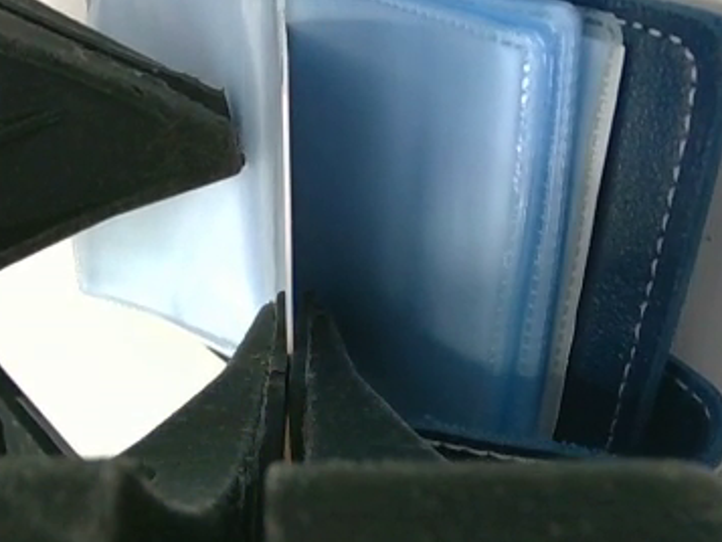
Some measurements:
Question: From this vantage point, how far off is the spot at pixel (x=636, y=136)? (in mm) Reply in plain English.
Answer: About 93 millimeters from the camera.

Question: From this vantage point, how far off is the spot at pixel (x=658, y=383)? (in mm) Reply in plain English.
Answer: About 103 millimeters from the camera.

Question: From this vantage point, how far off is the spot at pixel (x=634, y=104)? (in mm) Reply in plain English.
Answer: About 93 millimeters from the camera.

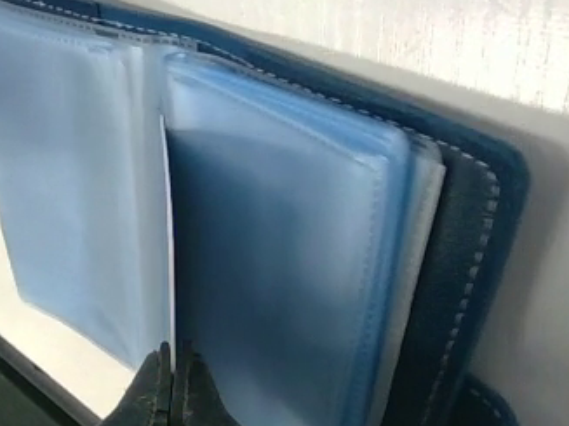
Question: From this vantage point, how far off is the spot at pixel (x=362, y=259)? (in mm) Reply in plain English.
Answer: About 119 millimeters from the camera.

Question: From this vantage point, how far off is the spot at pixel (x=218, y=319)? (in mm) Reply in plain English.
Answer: About 151 millimeters from the camera.

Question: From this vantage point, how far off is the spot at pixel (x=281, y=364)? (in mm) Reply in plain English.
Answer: About 142 millimeters from the camera.

